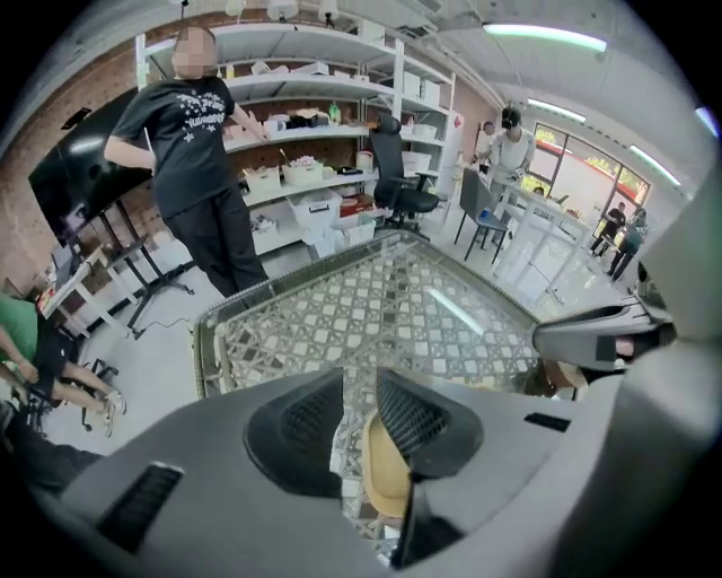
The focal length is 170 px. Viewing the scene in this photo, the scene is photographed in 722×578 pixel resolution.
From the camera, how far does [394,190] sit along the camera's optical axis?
4.073ft

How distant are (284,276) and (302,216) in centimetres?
108.6

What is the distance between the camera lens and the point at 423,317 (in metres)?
0.316

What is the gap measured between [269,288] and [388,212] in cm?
192.5

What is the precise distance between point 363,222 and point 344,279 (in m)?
1.401

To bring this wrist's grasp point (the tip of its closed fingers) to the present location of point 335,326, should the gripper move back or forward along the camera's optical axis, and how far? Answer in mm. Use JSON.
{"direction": "forward", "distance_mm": 192}

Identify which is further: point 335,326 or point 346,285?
point 346,285

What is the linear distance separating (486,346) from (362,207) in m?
1.780

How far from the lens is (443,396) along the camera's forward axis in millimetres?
64

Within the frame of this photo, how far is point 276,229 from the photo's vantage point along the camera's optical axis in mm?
1518

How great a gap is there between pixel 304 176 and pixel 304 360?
136.2cm

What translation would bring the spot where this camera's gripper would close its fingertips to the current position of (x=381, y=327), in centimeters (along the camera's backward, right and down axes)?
(-19.3, 3.6, 2.2)

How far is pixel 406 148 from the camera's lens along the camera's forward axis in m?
2.101

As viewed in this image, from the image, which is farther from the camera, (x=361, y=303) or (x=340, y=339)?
(x=361, y=303)

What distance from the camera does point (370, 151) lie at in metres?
1.447

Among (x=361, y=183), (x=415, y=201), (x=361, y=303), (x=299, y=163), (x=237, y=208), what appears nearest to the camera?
(x=361, y=303)

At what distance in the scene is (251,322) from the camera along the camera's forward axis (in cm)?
29.9

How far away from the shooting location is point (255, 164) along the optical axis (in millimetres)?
1319

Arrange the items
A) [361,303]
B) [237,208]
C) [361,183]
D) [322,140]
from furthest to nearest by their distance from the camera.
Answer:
[361,183] → [322,140] → [237,208] → [361,303]

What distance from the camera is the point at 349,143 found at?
5.627 feet

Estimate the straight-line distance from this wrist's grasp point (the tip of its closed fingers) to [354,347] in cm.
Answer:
17.3

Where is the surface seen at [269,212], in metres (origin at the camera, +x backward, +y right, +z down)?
(-1.669, -0.978, -0.815)

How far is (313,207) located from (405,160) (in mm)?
1413

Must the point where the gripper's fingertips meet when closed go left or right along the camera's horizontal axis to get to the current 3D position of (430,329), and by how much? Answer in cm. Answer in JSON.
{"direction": "right", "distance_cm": 12.8}

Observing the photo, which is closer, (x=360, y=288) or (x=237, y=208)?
(x=360, y=288)

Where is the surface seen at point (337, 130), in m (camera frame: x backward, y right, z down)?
(-1.075, -0.158, -1.256)

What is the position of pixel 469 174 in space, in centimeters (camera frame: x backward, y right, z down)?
(-111.2, 93.6, -93.6)
